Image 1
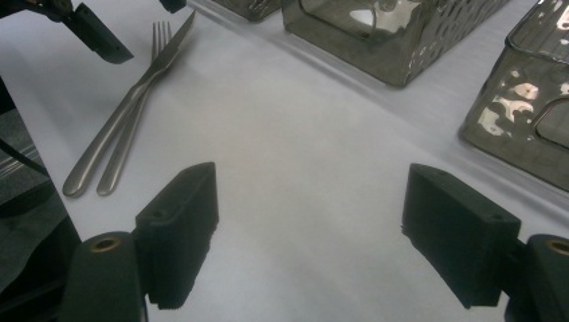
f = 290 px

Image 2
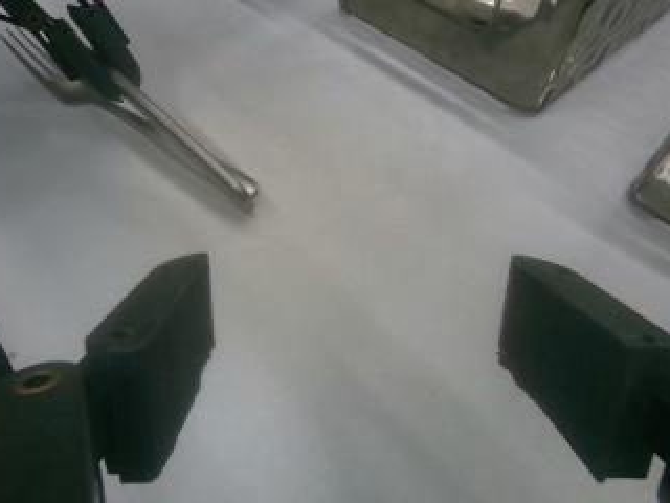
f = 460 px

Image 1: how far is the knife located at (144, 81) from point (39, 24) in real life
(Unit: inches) ~9.1 in
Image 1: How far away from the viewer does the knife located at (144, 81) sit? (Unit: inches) ~10.4 in
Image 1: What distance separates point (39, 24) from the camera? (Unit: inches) ~14.5 in
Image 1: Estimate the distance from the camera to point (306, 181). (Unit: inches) ~8.0 in
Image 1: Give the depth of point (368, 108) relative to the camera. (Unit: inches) ~9.4 in
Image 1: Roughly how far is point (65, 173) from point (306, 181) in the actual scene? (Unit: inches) ~7.5 in
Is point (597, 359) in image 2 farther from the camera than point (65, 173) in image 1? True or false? false
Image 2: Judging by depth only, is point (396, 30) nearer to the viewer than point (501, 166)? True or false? false
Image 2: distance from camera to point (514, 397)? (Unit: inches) ~6.4 in
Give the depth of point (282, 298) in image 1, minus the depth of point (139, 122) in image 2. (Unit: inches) -3.3 in
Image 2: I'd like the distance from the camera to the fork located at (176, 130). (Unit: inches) ~8.9 in
